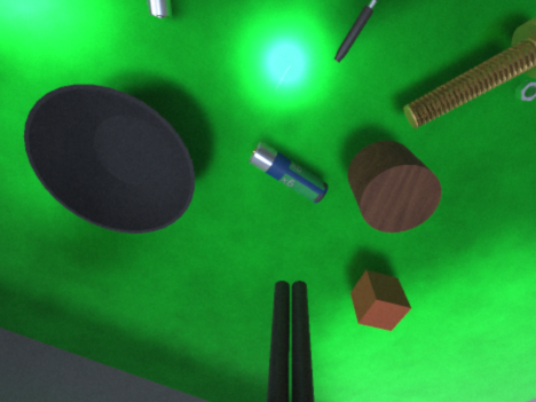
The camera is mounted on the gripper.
Tell me the sideways offset of the plug near x=357, y=26 relative to the end effector. (Unit: centimetres) Use signs: + is right.
4.4
lateral delta fingertips to the bowl near x=109, y=158
(Unit: centimetres) Count right as positive.
-15.7
how far is the battery near x=288, y=172 away from the gripper tips
(Unit: centimetres)
11.7
Before grasping the cylinder near x=393, y=187, what lateral and vertical alignment move is needed, in centimetres? Use signs: + is right and up.
[7.5, 1.5]
Do you need to move left to be aligned with the bolt near x=534, y=53?
No.
Is the cube near x=379, y=300 on the gripper's right or left side?
right
tool tip to the nut near x=530, y=94, distance please
(Unit: centimetres)
23.9
